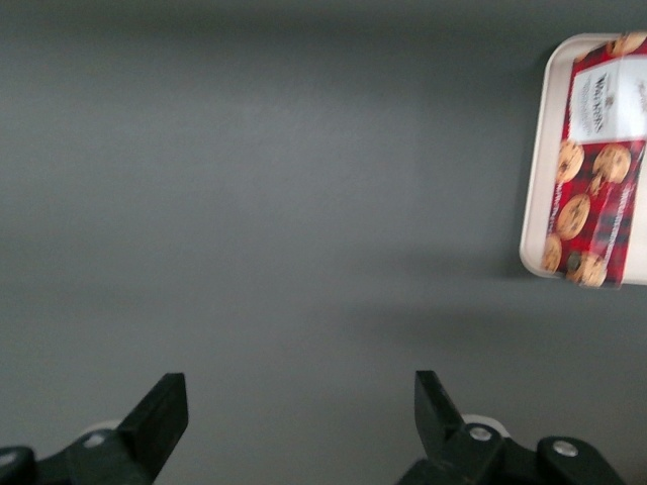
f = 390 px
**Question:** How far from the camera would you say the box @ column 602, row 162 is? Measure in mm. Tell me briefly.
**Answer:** From the viewpoint of this photo, the box @ column 602, row 162 is 397mm away.

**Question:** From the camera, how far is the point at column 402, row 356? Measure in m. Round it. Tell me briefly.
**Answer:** Looking through the camera, the point at column 402, row 356 is about 0.52m away.

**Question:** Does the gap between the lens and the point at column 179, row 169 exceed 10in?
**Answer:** yes

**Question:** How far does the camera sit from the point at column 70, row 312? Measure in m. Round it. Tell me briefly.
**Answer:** Along the camera's viewing axis, the point at column 70, row 312 is 0.57m out.

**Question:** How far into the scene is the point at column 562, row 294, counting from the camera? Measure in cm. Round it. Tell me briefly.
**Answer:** The distance from the camera to the point at column 562, row 294 is 48cm.

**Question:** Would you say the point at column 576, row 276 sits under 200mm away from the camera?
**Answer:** no

